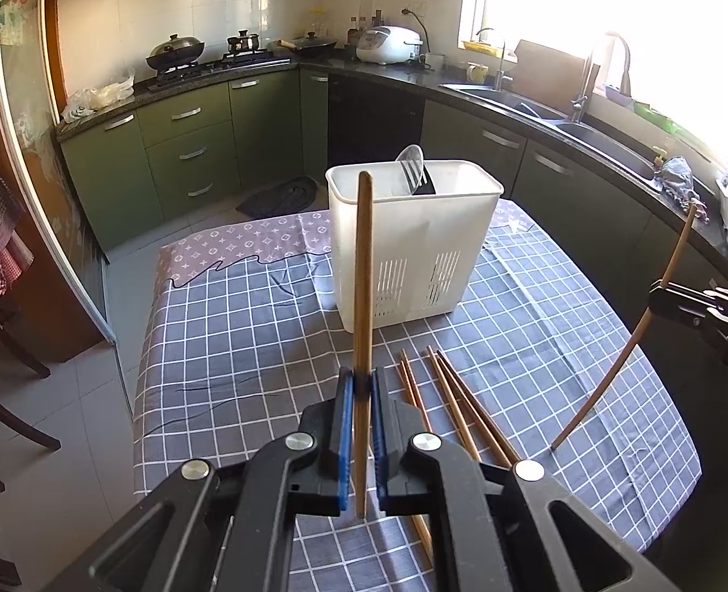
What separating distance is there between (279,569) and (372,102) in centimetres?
140.8

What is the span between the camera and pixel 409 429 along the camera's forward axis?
0.286 feet

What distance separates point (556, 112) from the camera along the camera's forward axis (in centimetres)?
98.9

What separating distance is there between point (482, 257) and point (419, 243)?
0.683ft

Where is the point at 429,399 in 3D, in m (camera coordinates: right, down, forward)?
(0.060, 0.095, 0.291)

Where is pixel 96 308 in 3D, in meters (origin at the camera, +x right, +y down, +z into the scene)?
(-1.094, 0.050, 1.029)

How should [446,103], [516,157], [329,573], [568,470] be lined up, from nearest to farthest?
[329,573], [568,470], [516,157], [446,103]

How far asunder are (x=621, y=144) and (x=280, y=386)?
1309 millimetres

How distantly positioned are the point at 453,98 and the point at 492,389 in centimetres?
94.5

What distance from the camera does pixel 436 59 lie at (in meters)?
1.32

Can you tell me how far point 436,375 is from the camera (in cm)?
31.0

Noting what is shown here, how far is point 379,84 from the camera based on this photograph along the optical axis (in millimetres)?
1097

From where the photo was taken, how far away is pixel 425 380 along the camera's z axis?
12.02 inches

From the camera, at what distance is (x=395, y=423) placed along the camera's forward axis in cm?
8.9

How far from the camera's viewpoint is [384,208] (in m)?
0.23

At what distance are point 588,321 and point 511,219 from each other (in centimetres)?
22.9

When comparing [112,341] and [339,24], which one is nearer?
[112,341]

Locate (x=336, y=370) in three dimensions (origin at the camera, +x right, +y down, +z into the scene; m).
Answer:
(-0.026, 0.071, 0.308)

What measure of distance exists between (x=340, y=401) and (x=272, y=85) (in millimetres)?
1786

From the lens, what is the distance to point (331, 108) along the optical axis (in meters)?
1.40

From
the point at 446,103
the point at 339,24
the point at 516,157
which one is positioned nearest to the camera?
the point at 516,157

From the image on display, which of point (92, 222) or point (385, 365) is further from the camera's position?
point (92, 222)

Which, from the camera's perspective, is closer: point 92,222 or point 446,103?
point 446,103
